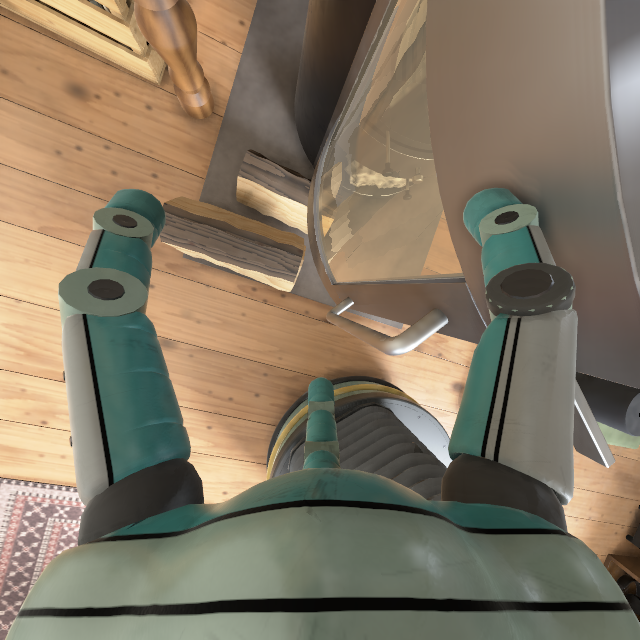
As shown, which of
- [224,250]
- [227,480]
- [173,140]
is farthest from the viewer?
[227,480]

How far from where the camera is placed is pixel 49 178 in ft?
2.246

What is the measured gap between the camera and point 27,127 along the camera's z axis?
26.09 inches

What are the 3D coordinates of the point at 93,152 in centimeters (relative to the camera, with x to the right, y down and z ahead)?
(-60.4, -44.6, 69.6)

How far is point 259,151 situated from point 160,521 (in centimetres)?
91.7

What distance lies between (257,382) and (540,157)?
863mm

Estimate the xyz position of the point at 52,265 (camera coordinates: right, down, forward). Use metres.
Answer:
(-0.727, -0.148, 0.710)

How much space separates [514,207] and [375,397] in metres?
0.642

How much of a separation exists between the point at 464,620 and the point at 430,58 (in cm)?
18.3

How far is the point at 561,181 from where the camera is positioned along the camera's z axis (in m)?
0.085

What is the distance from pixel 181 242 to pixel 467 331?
62.1cm

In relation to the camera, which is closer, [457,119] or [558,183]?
[558,183]

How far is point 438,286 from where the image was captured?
17.2cm

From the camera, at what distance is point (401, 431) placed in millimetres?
561

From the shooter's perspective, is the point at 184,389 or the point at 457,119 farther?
the point at 184,389

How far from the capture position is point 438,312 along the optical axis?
0.186m

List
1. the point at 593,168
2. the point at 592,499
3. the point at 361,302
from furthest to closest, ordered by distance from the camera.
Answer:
the point at 592,499 > the point at 361,302 > the point at 593,168

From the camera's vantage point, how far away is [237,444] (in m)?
0.875

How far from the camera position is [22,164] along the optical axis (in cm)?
67.0

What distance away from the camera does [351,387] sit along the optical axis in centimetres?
74.7

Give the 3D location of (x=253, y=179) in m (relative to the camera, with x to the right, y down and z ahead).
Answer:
(-0.177, -0.374, 0.696)

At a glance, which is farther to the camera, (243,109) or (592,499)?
(592,499)

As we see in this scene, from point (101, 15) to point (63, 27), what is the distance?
7.18 inches
